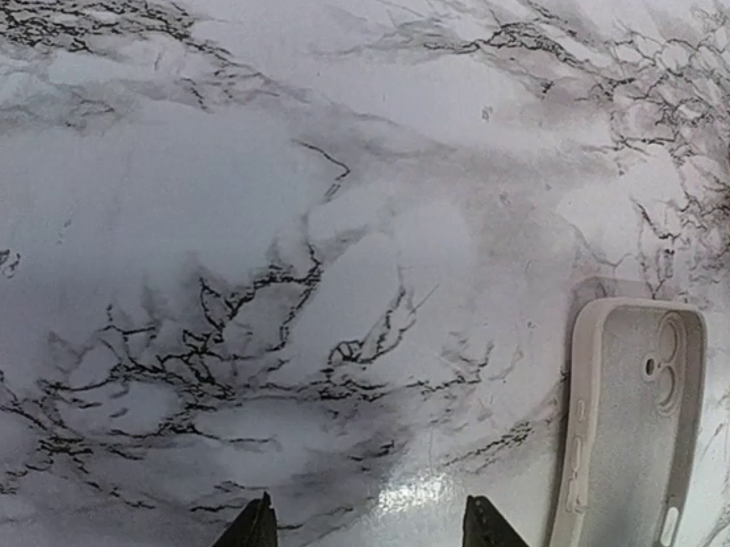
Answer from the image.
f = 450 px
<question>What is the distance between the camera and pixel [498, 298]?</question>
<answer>12.7 centimeters.</answer>
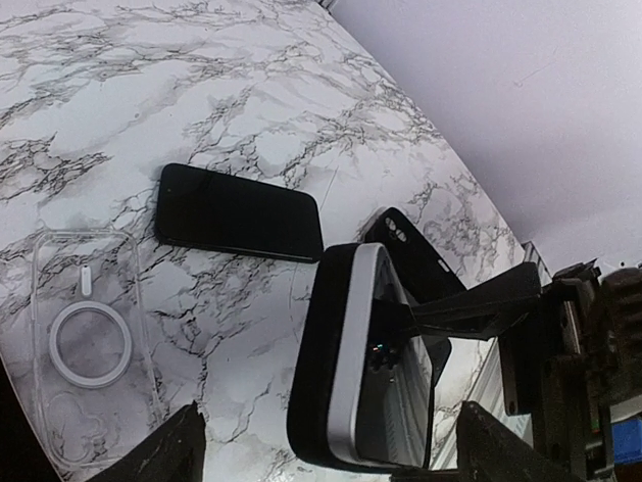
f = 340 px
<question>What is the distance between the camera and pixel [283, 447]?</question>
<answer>21.0 centimeters.</answer>
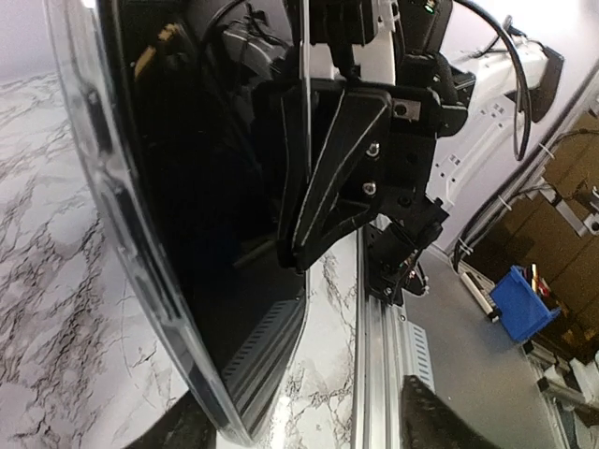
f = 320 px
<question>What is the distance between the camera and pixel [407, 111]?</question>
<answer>14.4 centimeters.</answer>
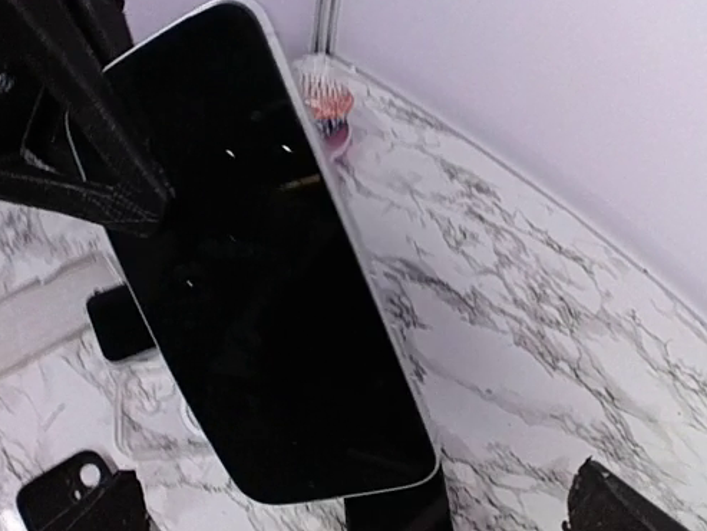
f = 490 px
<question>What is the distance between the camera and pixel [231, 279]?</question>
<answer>12.6 centimeters.</answer>
